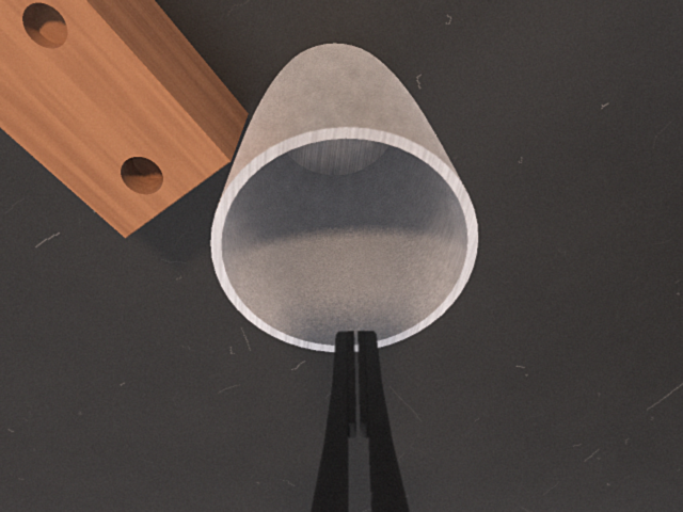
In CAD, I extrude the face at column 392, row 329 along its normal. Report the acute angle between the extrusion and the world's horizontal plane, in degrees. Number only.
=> 0
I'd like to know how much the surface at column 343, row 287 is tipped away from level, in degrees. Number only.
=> 90
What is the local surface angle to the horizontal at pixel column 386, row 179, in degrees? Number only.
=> 86
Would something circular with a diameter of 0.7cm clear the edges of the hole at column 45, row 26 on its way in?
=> yep
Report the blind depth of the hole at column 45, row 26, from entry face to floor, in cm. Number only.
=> 0.8
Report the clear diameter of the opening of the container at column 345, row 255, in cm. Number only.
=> 6.9
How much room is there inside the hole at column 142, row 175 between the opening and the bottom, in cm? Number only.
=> 1.5
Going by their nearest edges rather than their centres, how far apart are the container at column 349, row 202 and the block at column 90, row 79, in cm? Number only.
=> 0.6
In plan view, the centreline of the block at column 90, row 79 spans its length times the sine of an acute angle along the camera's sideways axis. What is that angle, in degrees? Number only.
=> 32
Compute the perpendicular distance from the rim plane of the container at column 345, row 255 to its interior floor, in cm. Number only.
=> 11.9
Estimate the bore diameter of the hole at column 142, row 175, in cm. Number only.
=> 1.6
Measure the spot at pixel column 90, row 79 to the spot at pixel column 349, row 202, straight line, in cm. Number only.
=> 11.6
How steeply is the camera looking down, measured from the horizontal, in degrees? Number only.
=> 56
